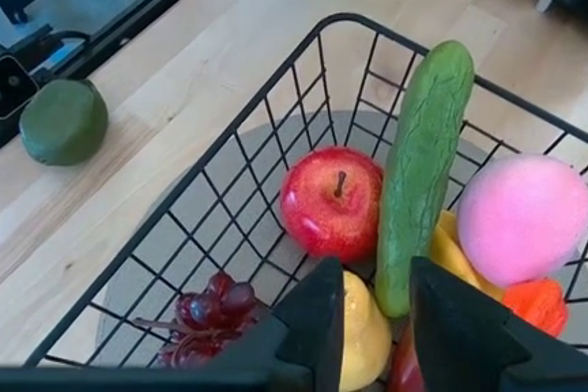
the cucumber seen at <441, 80> grip opening - 0.04 m
Distance (the red apple seen at <332, 183>, the cucumber seen at <441, 80>) - 0.09 m
the cucumber seen at <441, 80> major axis length - 0.16 m
